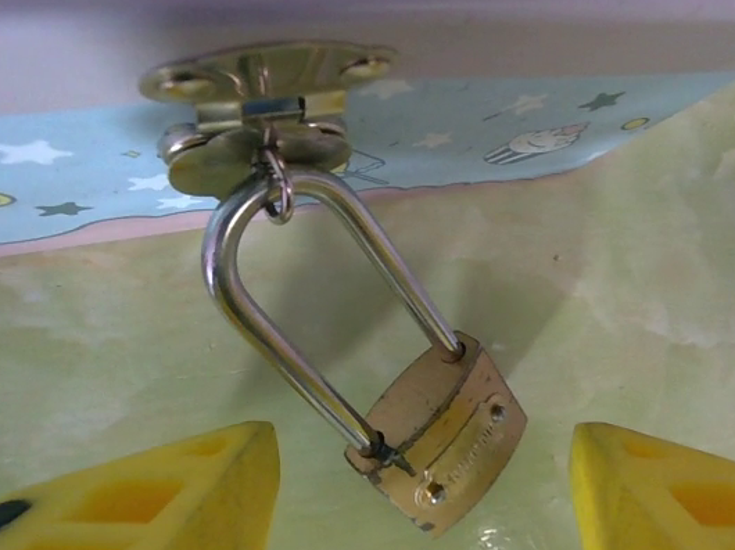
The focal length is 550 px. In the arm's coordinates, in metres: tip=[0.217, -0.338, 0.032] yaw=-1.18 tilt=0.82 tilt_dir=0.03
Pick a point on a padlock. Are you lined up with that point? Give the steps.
Padlock: at (440, 438)
Where the gripper would land, going straight down: (423, 416)
Gap right in the image ≈ 0.002 m
Gap up in the image ≈ -0.003 m
Image right, in the arm's axes = (cos(yaw), sin(yaw)) = (cos(-1.18), sin(-1.18)) = (0.381, -0.925)
Image up, in the arm's axes = (-sin(yaw), cos(yaw)) = (0.925, 0.381)
Move = gap right × image right + gap up × image up = 0.002 × (0.381, -0.925) + (-0.003) × (0.925, 0.381) = (-0.002, -0.003) m
New position = tip + move = (0.217, -0.338) + (-0.002, -0.003) = (0.215, -0.341) m
Distance to move = √((-0.002)² + (-0.003)²) = 0.004 m
Lined up (within 0.02 m)? 0.004 < 0.02, so yes
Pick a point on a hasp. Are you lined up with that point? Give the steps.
Hasp: at (257, 81)
Where the gripper would land, going straight down: (423, 416)
Gap right in the image ≈ -0.034 m
Gap up in the image ≈ 0.032 m
Image right, in the arm's axes = (cos(yaw), sin(yaw)) = (cos(-1.18), sin(-1.18)) = (0.381, -0.925)
Image up, in the arm's axes = (-sin(yaw), cos(yaw)) = (0.925, 0.381)
Move = gap right × image right + gap up × image up = -0.034 × (0.381, -0.925) + 0.032 × (0.925, 0.381) = (0.017, 0.044) m
New position = tip + move = (0.217, -0.338) + (0.017, 0.044) = (0.234, -0.294) m
Distance to move = √(0.017² + 0.044²) = 0.047 m
Lined up (within 0.02 m)? 0.047 ≥ 0.02, so no
